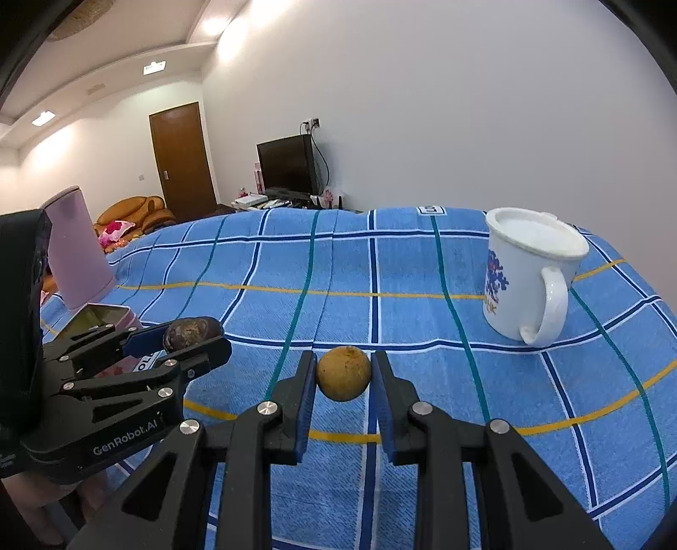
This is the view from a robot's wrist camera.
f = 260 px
Q1. How much distance separates the camera from the white mug located at x=529, y=275, in metres? Roughly is fine.
A1. 0.15 meters, roughly.

Q2. For this image, determine the depth of the surface at x=179, y=420. Answer in metres. Roughly is fine.
A2. 0.09 meters.

Q3. What's the depth of the small round yellow-brown fruit located at x=344, y=372 in this frame, in metres? Roughly is fine.
A3. About 0.11 meters.

Q4. Would you say the surface at x=185, y=125 is behind the surface at x=431, y=435, depth-wise, from the camera's view? True or false?
A4. true

Q5. What's the depth to the surface at x=170, y=198, in metres? Roughly is fine.
A5. Around 3.35 meters.

